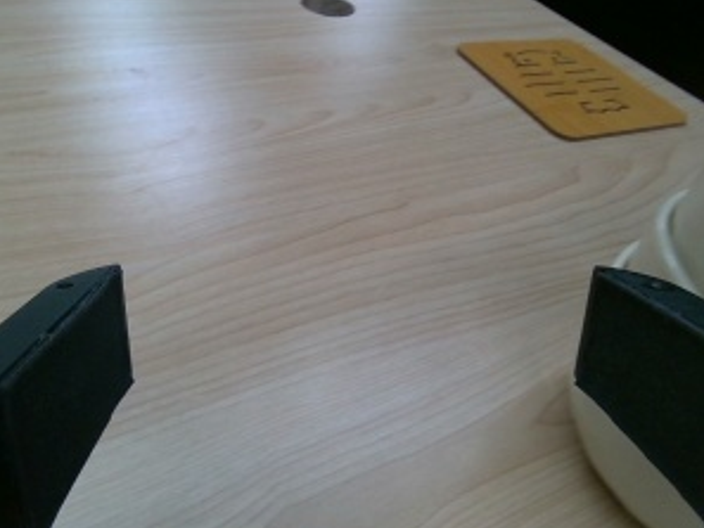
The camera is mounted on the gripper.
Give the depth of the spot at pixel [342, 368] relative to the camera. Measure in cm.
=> 21
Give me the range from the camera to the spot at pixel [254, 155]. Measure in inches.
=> 11
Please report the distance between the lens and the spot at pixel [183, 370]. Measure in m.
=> 0.19
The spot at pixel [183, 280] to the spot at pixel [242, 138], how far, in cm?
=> 11
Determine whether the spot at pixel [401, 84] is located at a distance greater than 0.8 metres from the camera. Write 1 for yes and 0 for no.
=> 0
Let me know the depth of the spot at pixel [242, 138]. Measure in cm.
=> 30
